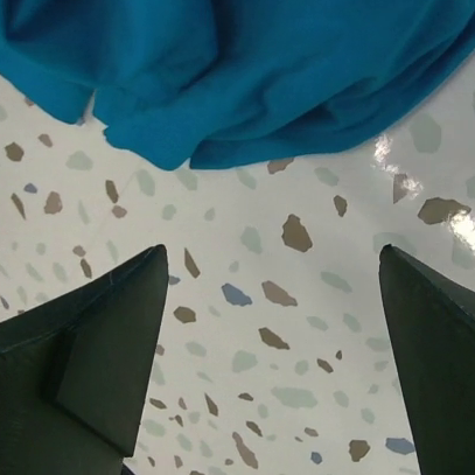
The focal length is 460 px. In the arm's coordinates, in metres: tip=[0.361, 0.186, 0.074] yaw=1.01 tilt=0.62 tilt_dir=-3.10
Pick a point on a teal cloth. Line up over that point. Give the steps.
Teal cloth: pixel (232, 40)
Where the gripper would land: (330, 190)
Offset right in the image ≈ -0.043 m
Offset up in the image ≈ 0.064 m
Image right, in the arm's axes = (cos(yaw), sin(yaw)) = (cos(1.01), sin(1.01)) = (0.532, 0.847)
Image up, in the arm's axes = (-sin(yaw), cos(yaw)) = (-0.847, 0.532)
Move = offset right × image right + offset up × image up = -0.043 × (0.532, 0.847) + 0.064 × (-0.847, 0.532) = (-0.077, -0.002) m
Target = tip + move = (0.361, 0.186) + (-0.077, -0.002) = (0.284, 0.184) m
Length of the move = √((-0.077)² + (-0.002)²) = 0.077 m
Lined up to begin with (within 0.02 m)? 0.077 ≥ 0.02, so no
